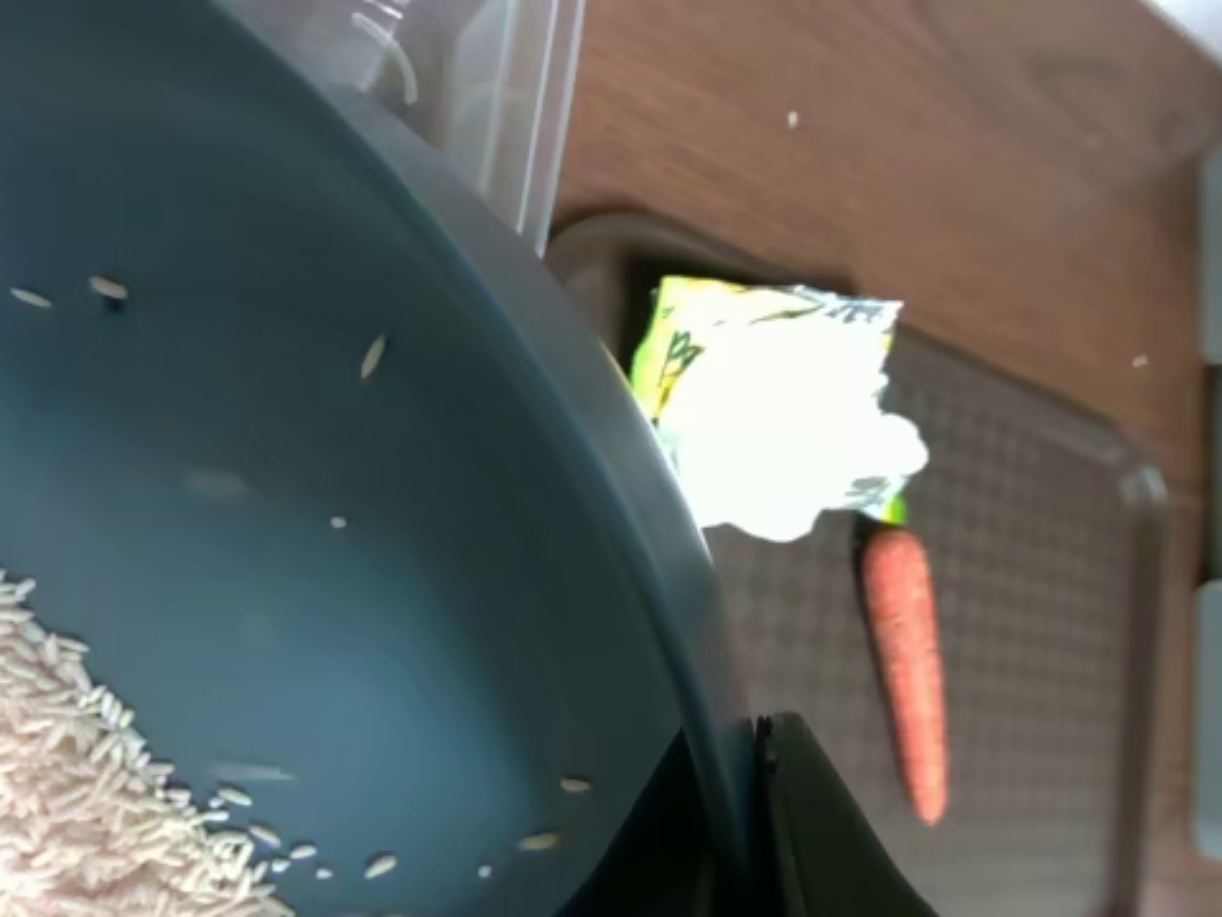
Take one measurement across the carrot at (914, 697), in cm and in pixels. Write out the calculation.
True size ≈ 13.4 cm
Endpoints: (889, 531), (934, 821)
Size in pixels = √((934 − 889)² + (821 − 531)²) = 293 px
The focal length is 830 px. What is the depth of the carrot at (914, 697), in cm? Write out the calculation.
Depth = focal length × true size / size in pixels = 830 × 13.4 / 293 = 38.0 cm
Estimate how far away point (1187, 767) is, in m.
0.52
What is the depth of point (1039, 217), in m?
0.48
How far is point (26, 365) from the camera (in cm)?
13.8
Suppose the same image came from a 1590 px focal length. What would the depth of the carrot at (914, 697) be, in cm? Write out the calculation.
Depth = focal length × true size / size in pixels = 1590 × 13.4 / 293 = 72.7 cm
